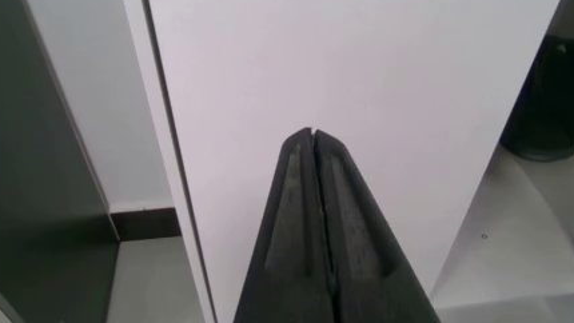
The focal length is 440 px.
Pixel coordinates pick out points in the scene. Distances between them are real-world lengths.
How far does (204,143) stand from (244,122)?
34mm

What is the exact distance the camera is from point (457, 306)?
21.91 inches

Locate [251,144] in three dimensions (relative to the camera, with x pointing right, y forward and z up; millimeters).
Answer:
(-26, 319, 12)

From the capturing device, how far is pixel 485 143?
35.4 cm

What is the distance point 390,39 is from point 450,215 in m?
0.207

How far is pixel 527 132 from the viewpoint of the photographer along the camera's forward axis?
1.416 feet

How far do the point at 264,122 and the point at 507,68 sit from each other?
175 millimetres

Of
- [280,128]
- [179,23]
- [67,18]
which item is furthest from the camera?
[67,18]

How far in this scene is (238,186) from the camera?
13.64 inches

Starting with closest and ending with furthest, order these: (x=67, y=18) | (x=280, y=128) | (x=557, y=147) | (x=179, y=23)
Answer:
(x=179, y=23) → (x=280, y=128) → (x=557, y=147) → (x=67, y=18)

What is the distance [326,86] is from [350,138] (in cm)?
5.3

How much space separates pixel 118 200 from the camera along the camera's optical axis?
730mm

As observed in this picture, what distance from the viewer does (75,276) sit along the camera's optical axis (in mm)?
578

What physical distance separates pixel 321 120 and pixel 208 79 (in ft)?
0.283

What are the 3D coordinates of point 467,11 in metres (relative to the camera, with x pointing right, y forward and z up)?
(0.113, 0.273, 0.094)

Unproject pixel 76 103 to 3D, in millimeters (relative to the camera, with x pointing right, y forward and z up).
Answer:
(-292, 595, 81)

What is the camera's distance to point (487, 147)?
358 mm

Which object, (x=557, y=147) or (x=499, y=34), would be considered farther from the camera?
(x=557, y=147)

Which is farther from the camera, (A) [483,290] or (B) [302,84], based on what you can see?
(A) [483,290]

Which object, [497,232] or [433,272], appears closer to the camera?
[433,272]

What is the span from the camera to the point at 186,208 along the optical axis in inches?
13.97

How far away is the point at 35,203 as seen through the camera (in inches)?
19.20

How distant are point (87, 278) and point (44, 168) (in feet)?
0.622
